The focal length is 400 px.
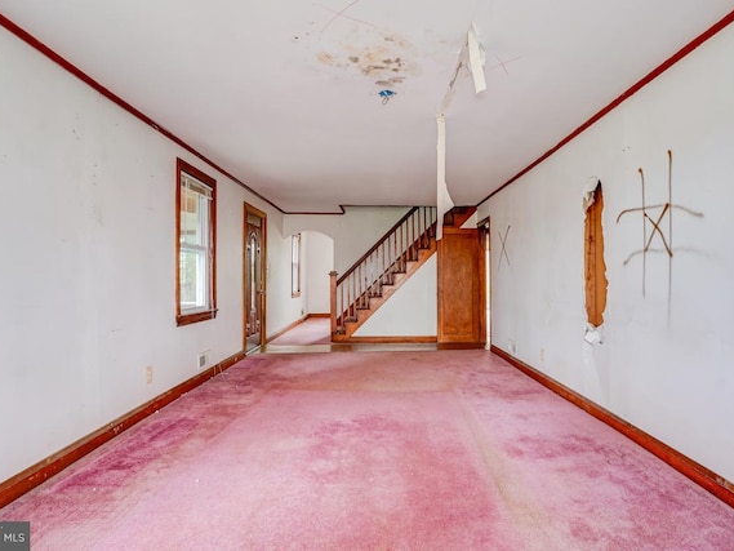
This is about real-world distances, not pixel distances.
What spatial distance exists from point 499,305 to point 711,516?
13.4ft

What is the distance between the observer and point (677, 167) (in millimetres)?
2428

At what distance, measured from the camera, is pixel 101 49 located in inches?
86.2

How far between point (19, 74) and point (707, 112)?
12.1 feet

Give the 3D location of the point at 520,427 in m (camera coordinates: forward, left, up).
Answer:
(3.07, -1.17, -1.16)

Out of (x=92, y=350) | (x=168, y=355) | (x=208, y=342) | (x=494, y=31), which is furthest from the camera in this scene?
(x=208, y=342)

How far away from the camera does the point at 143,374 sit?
3.14 metres

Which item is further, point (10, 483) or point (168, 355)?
point (168, 355)

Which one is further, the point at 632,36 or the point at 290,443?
the point at 290,443

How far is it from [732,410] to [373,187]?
14.8 feet

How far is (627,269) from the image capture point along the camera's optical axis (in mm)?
2909

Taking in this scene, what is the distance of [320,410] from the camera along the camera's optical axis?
3.40 metres

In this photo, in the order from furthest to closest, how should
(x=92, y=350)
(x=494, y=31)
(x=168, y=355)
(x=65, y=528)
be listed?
1. (x=168, y=355)
2. (x=92, y=350)
3. (x=494, y=31)
4. (x=65, y=528)

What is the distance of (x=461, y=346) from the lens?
6.73m

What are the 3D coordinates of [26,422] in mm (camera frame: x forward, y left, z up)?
(2054, 1816, -784)

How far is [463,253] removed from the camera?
6.96 metres

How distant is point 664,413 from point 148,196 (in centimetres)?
403

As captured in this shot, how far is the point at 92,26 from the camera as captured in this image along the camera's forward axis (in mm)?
1981

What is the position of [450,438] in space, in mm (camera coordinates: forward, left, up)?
(2851, -593, -1157)

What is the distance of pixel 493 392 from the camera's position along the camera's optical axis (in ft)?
13.1

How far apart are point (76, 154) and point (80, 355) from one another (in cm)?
127

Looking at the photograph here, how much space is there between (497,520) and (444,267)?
205 inches

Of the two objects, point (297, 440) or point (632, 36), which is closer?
point (632, 36)
